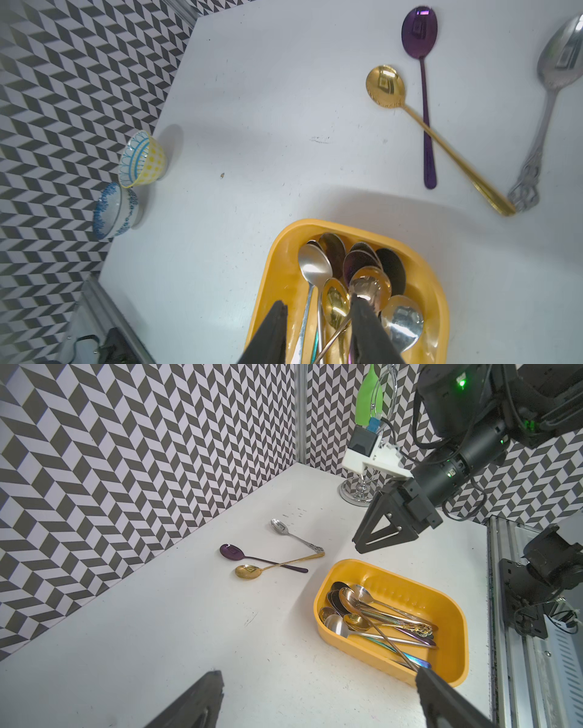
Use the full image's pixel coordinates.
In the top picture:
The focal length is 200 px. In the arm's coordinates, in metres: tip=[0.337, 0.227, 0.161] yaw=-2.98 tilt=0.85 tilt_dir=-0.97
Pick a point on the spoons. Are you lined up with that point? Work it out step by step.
Spoons: at (313, 267)
Where the gripper would land, going straight down: (354, 283)
Gap right in the image ≈ -0.047 m
Gap up in the image ≈ 0.009 m
Image right, in the arm's axes = (cos(yaw), sin(yaw)) = (cos(-2.98), sin(-2.98)) = (-0.987, -0.161)
Image up, in the arm's axes = (-sin(yaw), cos(yaw)) = (0.161, -0.987)
Move = gap right × image right + gap up × image up = -0.047 × (-0.987, -0.161) + 0.009 × (0.161, -0.987) = (0.048, -0.001) m
New position = tip + move = (0.337, 0.227) + (0.048, -0.001) = (0.385, 0.226) m
Distance to move = √(0.048² + (-0.001)²) = 0.048 m
Lined up (within 0.02 m)? 0.048 ≥ 0.02, so no
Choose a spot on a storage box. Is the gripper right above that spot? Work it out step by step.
Storage box: at (284, 252)
Where the gripper would land, going straight down: (354, 283)
Gap right in the image ≈ -0.078 m
Gap up in the image ≈ 0.023 m
Image right, in the arm's axes = (cos(yaw), sin(yaw)) = (cos(-2.98), sin(-2.98)) = (-0.987, -0.161)
Image up, in the arm's axes = (-sin(yaw), cos(yaw)) = (0.161, -0.987)
Move = gap right × image right + gap up × image up = -0.078 × (-0.987, -0.161) + 0.023 × (0.161, -0.987) = (0.081, -0.010) m
New position = tip + move = (0.337, 0.227) + (0.081, -0.010) = (0.418, 0.217) m
Distance to move = √(0.081² + (-0.010)²) = 0.082 m
Lined up (within 0.02 m)? 0.082 ≥ 0.02, so no
